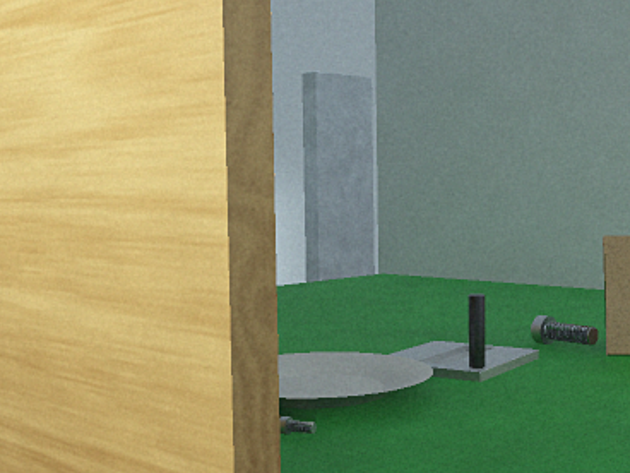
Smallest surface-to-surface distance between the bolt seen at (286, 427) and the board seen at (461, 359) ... 21.7 centimeters
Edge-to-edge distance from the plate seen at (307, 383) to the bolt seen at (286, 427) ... 3.2 centimeters
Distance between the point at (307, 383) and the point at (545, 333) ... 31.1 centimeters
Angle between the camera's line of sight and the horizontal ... 3°
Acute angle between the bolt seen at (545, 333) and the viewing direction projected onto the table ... 38°
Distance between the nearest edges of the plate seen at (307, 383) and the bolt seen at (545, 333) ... 21.0 centimeters
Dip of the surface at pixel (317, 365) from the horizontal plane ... 18°
